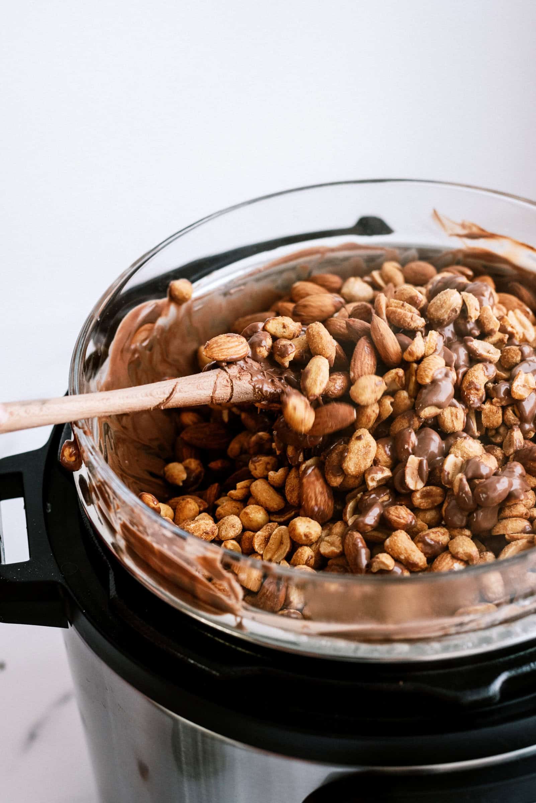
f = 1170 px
Operator: Please identify which of pixel column 140, row 334 and pixel column 482, row 661 is nearest the camera.
Robot: pixel column 482, row 661
Operator: If you measured straight from pixel column 475, row 423 to the almond at column 315, row 496 with a ruler, what would you get? I need it in millimetres. A rough figure will do. Leave out the unit.
Robot: 70
Operator: Tell me how far into the scene the almond at column 315, row 496 sits, measured from the camera. I need it in millimetres. A rough figure will do. Leave out the unit.
Robot: 440
